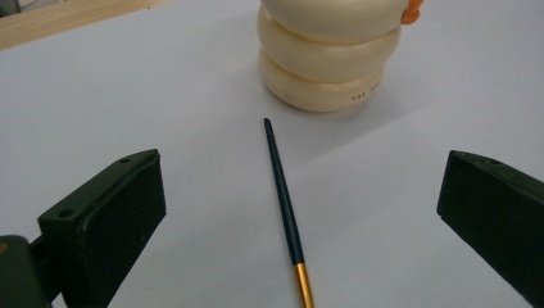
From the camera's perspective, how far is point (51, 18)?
32.7 centimetres

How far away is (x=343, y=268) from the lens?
16.6 cm

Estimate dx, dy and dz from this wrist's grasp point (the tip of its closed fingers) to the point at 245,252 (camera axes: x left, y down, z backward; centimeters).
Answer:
(2.6, 5.8, -5.9)

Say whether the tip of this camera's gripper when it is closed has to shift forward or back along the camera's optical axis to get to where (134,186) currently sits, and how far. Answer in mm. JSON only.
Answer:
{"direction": "back", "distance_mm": 36}

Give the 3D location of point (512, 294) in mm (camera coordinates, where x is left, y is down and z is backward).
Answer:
(-139, 81, -161)

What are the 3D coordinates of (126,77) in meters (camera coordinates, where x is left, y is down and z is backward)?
(0.131, -0.069, -0.249)

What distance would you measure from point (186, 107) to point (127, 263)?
0.176 metres

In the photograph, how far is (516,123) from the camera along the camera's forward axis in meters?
0.225

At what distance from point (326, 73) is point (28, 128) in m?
0.234

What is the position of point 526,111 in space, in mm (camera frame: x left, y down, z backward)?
(-213, -36, -232)

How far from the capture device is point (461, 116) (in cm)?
22.8

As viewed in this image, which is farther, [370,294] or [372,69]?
[372,69]

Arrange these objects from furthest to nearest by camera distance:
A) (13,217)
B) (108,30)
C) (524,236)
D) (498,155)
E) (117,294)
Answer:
1. (108,30)
2. (498,155)
3. (13,217)
4. (117,294)
5. (524,236)

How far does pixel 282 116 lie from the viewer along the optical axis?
226 millimetres

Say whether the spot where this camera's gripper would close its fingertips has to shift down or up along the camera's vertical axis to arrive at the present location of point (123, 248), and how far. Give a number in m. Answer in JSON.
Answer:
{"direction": "down", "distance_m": 0.022}

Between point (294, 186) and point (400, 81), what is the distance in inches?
5.64

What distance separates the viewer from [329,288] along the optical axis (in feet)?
0.527

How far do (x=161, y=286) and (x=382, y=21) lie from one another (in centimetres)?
19.7

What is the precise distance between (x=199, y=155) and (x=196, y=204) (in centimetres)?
3.8

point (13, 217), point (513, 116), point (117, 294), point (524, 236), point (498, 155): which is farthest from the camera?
point (513, 116)

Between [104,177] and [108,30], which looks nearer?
[104,177]

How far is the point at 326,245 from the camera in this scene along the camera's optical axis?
173 mm

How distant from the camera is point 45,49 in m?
0.270

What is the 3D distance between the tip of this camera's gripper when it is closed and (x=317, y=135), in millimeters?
110

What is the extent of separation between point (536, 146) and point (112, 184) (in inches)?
11.16

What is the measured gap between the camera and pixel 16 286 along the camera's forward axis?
4.7 cm
